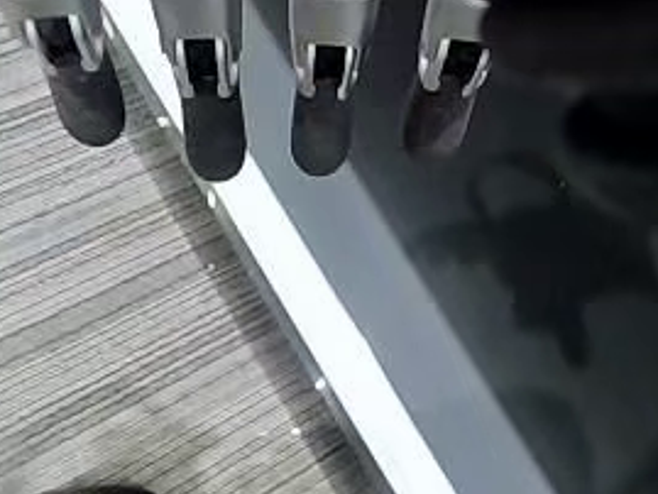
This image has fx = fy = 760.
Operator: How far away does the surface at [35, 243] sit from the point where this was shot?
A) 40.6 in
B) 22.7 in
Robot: B) 22.7 in
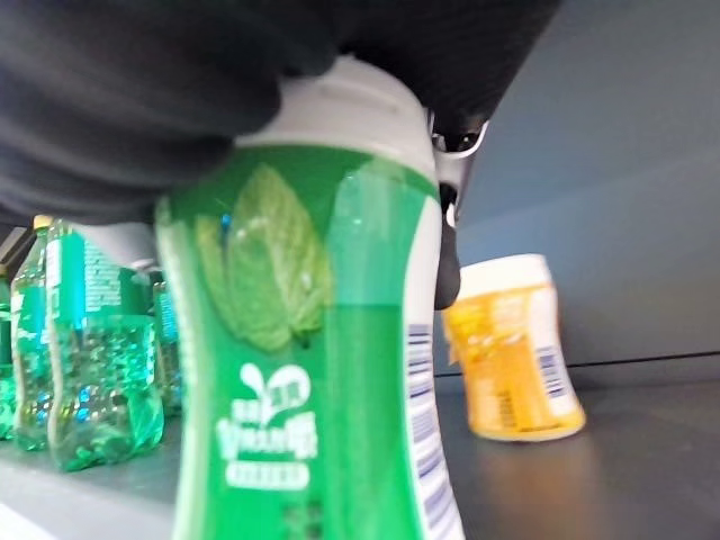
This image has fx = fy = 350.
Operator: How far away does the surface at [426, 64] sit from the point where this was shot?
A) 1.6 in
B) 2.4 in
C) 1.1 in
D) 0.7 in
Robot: B) 2.4 in
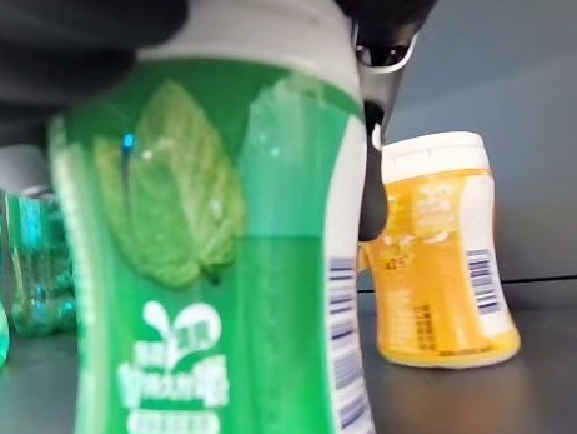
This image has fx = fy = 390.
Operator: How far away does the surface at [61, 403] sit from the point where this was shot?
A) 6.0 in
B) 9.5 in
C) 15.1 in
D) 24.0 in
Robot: A) 6.0 in
